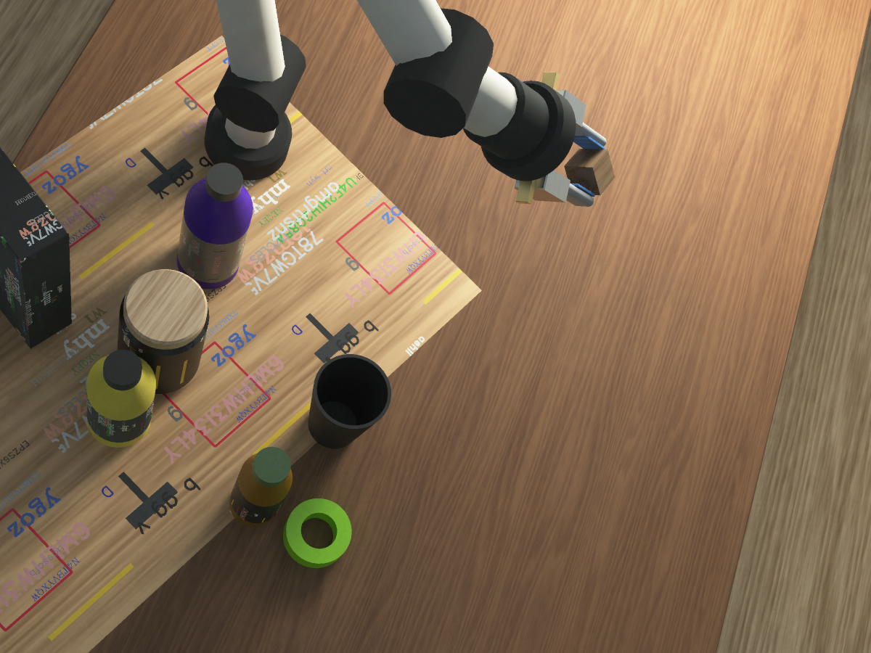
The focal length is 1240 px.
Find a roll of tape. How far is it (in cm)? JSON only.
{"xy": [323, 513], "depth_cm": 108.7}
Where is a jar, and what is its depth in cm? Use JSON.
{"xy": [165, 326], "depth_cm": 100.7}
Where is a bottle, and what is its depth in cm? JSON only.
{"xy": [120, 398], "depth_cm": 99.2}
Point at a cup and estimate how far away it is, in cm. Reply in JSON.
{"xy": [347, 400], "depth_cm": 113.8}
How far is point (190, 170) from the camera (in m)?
1.203
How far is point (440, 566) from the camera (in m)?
1.115
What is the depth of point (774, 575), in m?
2.129
